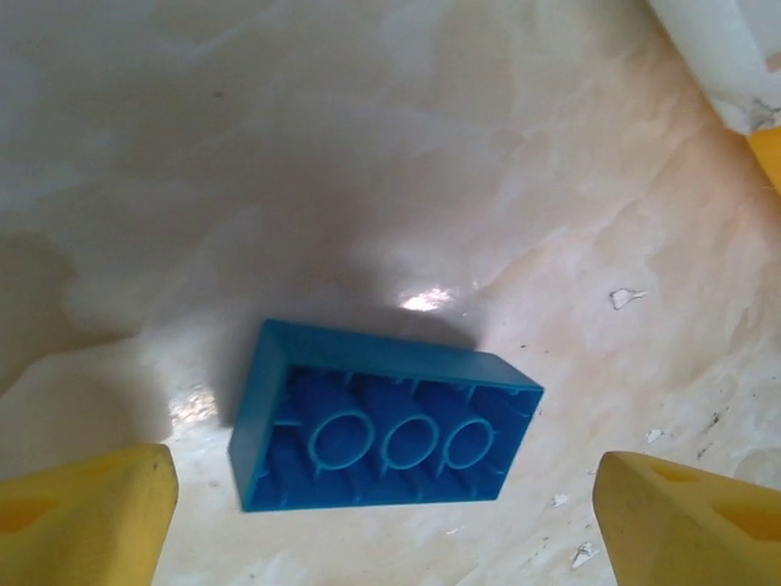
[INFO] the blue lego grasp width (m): 0.04
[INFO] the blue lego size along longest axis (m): 0.07
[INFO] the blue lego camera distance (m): 0.10
